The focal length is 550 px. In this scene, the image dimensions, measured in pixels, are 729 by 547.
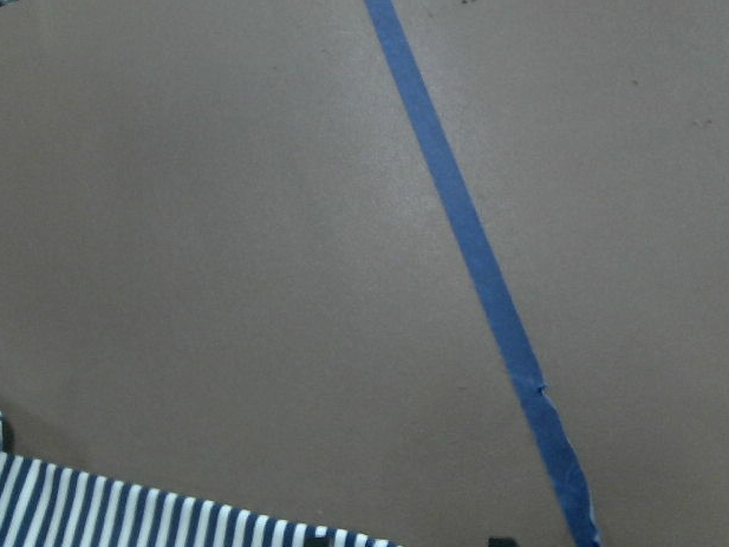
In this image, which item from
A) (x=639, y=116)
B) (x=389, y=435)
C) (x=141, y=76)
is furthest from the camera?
(x=141, y=76)

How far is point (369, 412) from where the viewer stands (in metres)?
0.179

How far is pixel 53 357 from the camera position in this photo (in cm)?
19.5

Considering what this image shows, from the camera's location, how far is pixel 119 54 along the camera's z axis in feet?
0.750

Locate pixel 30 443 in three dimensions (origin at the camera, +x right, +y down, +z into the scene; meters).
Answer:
(-0.115, 0.059, 0.188)

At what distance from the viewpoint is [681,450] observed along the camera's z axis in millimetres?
167

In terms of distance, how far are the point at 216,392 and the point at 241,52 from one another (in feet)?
0.447

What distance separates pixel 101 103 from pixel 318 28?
0.309 ft

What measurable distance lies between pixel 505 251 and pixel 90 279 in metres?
0.151

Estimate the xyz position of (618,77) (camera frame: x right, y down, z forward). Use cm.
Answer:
(9.5, -7.3, 20.3)

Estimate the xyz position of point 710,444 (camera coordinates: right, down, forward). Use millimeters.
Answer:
(105, 52, 166)

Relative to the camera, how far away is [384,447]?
176mm

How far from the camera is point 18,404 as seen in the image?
19.2 cm

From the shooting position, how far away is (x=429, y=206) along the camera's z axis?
0.645ft

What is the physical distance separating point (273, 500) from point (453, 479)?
0.188ft

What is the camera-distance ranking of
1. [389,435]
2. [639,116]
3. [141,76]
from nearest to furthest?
1. [389,435]
2. [639,116]
3. [141,76]

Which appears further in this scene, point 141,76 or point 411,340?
point 141,76

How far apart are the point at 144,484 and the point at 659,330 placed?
0.176m

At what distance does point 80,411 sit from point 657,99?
23.4 centimetres

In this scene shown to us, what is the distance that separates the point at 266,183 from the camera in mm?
206

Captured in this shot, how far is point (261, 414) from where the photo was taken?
0.599 feet

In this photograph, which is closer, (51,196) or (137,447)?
(137,447)

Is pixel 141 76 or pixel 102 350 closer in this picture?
pixel 102 350
